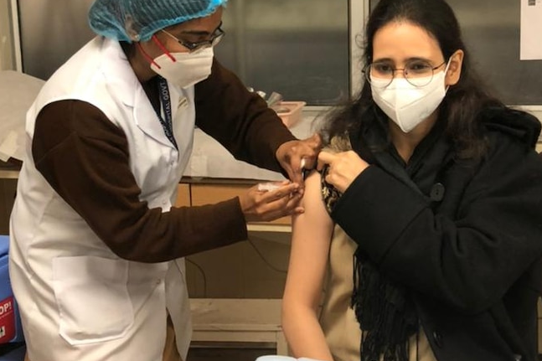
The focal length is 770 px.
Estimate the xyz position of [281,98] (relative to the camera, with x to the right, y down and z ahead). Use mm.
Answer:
(37, -304, 2853)

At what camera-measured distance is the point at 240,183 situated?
240cm

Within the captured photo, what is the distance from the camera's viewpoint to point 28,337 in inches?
68.8

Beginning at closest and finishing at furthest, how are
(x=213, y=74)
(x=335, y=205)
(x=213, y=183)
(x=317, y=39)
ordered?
(x=335, y=205), (x=213, y=74), (x=213, y=183), (x=317, y=39)

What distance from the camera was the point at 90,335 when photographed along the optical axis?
1.67m

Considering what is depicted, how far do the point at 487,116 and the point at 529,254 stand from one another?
0.96 ft

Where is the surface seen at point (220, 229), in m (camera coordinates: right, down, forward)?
(-0.10, 0.10, 1.57)

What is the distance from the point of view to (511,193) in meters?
1.49

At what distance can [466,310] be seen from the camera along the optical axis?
4.75 ft

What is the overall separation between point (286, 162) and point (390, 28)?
395 mm

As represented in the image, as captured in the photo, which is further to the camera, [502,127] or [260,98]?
[260,98]

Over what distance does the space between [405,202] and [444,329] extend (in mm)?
265

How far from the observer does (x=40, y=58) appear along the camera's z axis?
3.12 meters

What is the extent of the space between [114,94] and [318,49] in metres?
1.44

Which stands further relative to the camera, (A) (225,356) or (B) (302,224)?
(A) (225,356)

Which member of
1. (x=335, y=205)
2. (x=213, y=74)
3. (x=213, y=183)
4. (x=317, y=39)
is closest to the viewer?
(x=335, y=205)

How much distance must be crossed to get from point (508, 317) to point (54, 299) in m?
0.94

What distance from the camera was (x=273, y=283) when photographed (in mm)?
2996

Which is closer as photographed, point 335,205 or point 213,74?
point 335,205

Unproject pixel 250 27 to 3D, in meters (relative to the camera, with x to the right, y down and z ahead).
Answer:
(-0.08, -0.58, 2.93)

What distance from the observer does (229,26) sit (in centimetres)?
295

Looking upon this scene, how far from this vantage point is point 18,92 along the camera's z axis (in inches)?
105

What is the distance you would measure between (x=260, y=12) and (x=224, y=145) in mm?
1040
